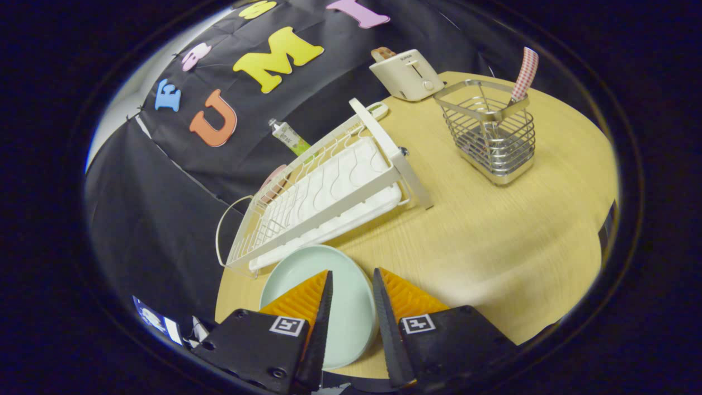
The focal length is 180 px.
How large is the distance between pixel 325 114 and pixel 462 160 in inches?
26.14

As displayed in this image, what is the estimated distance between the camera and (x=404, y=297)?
93 mm

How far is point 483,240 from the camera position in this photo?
0.129 m

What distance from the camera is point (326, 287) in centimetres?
11.5

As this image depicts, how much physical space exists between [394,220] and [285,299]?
160mm

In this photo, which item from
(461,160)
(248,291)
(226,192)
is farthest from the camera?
(226,192)

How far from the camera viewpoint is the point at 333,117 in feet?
2.349

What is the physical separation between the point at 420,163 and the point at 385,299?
222mm

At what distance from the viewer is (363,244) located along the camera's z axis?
0.702 feet

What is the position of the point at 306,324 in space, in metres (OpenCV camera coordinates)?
(-0.021, 0.068, 0.061)

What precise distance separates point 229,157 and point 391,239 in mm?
992

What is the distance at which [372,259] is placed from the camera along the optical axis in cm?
19.1

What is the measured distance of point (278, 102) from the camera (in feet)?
2.101

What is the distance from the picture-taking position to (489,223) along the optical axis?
136 mm

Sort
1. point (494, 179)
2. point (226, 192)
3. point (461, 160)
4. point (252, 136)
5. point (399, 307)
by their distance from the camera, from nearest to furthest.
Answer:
1. point (399, 307)
2. point (494, 179)
3. point (461, 160)
4. point (252, 136)
5. point (226, 192)

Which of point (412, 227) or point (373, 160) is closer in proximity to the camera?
point (412, 227)

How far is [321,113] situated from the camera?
698mm

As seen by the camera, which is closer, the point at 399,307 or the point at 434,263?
the point at 399,307

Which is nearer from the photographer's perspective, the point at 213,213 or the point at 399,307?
the point at 399,307

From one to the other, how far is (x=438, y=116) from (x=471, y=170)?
0.211 meters

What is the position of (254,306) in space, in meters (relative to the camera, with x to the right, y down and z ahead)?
(-0.200, 0.253, 0.259)

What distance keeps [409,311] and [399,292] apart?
2.4 centimetres

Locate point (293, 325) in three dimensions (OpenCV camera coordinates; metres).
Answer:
(-0.026, 0.066, 0.057)
